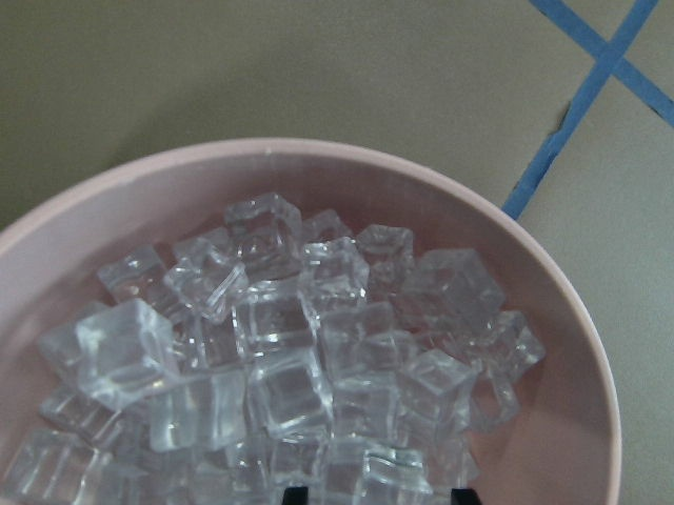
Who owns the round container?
The photo can't tell me that.
Farther one, the pink bowl seen at [316, 157] or the heaped ice seen at [285, 367]?
The heaped ice.
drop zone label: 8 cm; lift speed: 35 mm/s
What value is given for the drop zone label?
The drop zone label is given as 8 cm.
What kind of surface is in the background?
It is a plain, dull grey-beige surface with strips of blue tape on it.
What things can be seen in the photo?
There is a pink bowl full of clear cubes, some blue tape, and two dark gripper tips at the bottom edge.
